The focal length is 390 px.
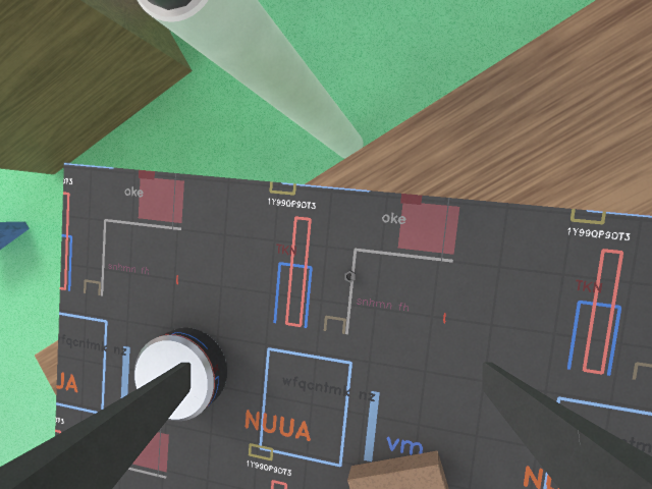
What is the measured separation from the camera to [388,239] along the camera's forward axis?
0.360m

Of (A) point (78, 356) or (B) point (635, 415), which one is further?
(A) point (78, 356)

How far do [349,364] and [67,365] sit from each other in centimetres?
32.0

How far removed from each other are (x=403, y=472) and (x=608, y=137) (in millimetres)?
336

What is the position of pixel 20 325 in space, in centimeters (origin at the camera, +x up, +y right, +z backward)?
(-31.7, -119.0, -161.4)

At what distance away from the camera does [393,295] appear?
14.29 inches

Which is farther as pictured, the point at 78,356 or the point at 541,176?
the point at 78,356

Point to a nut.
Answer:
(349, 279)

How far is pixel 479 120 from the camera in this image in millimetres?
335

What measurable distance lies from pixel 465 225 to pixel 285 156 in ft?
3.390

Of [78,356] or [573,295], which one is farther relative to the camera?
[78,356]

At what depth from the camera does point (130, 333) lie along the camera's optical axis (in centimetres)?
43.3

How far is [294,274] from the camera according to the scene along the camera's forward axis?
385mm

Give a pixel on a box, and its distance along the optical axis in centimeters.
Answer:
(400, 473), 35.0 centimeters

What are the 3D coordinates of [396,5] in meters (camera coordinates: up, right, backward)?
(0.727, 0.219, -1.190)

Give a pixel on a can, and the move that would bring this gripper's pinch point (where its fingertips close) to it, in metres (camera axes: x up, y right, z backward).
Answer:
(202, 363), offset (-0.062, -0.119, -0.229)

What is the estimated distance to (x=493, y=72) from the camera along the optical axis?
0.329m

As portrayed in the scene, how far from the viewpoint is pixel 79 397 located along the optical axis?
1.493ft

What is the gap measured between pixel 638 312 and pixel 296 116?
592mm

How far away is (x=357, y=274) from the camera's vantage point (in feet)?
1.213
